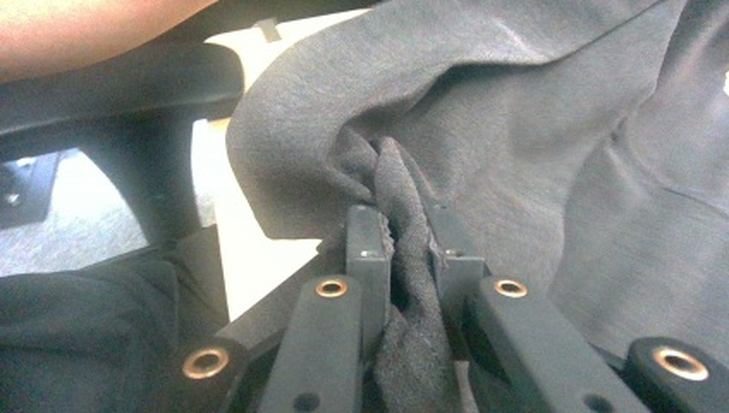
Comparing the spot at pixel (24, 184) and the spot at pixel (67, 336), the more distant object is the spot at pixel (24, 184).
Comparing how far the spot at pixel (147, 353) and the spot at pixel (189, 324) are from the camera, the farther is the spot at pixel (189, 324).
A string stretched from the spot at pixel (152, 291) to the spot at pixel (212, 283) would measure 4.2 cm.
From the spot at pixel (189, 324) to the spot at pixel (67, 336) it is 7.0 cm.
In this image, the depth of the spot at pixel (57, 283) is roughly 23.5 cm.
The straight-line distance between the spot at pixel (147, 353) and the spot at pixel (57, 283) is 8.1 cm.
